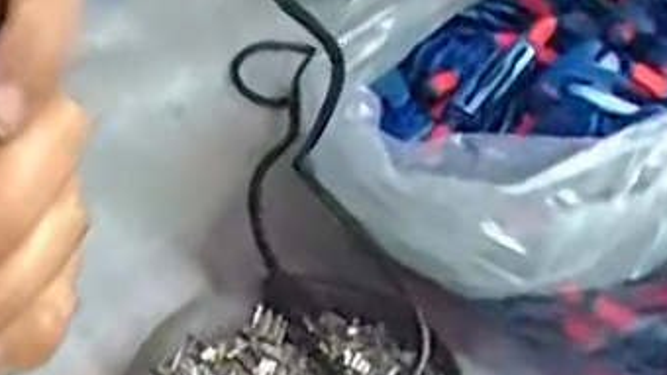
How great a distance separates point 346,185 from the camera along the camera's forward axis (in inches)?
17.05

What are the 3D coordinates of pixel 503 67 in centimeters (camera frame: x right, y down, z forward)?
(7.6, -5.4, 51.8)

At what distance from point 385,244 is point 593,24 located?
15.6 centimetres

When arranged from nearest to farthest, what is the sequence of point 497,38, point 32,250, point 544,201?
1. point 32,250
2. point 544,201
3. point 497,38

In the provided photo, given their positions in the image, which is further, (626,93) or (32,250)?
(626,93)

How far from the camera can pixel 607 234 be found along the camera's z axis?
423 mm

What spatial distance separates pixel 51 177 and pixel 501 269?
20.6 centimetres

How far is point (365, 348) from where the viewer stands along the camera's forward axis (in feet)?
1.44

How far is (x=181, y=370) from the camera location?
42.3cm

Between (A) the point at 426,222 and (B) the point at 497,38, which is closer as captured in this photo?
(A) the point at 426,222

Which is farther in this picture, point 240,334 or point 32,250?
point 240,334

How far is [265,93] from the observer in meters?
0.56

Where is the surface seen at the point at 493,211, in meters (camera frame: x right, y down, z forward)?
(0.056, 0.008, 0.408)

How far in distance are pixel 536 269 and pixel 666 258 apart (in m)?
0.05

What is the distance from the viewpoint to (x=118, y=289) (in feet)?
1.49

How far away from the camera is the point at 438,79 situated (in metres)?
0.48

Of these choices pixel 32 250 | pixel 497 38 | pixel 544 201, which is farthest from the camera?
pixel 497 38

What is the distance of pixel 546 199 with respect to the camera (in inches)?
16.14

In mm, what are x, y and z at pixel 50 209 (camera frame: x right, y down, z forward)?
(-61, 5, 245)

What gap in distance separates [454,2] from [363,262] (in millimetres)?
141

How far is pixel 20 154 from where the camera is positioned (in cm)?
23.4

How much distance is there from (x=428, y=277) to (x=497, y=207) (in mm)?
45

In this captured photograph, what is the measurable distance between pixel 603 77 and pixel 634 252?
0.08 m
